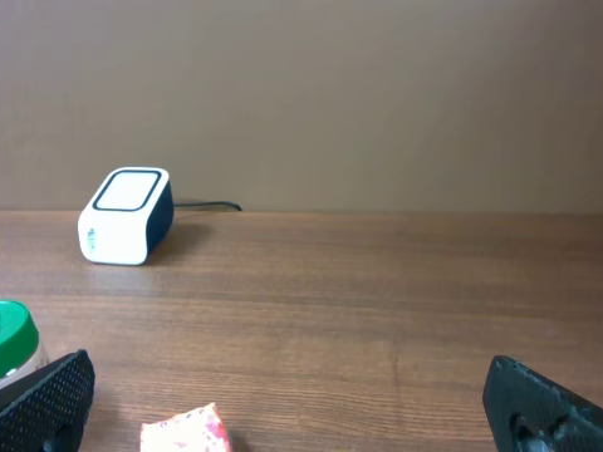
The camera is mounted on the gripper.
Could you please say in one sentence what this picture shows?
A wooden tabletop against a plain wall holds a small white and dark blue device, a green-topped object and a pink-and-white patterned item, with dark gripper fingers at the lower corners.

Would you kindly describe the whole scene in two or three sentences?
A brown wood-grain surface stretches back to a plain greyish-beige wall. A white and dark blue device with a dark cable stands towards the back left, while a white object with a green top is cut off at the left edge and a pink-and-white patterned item is partly visible at the bottom. Two black, ridged gripper fingers reach in from the lower left and lower right corners.

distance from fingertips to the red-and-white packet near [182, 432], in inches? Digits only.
7.8

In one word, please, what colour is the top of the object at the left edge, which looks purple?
Green

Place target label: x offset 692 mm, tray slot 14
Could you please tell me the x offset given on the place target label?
692 mm

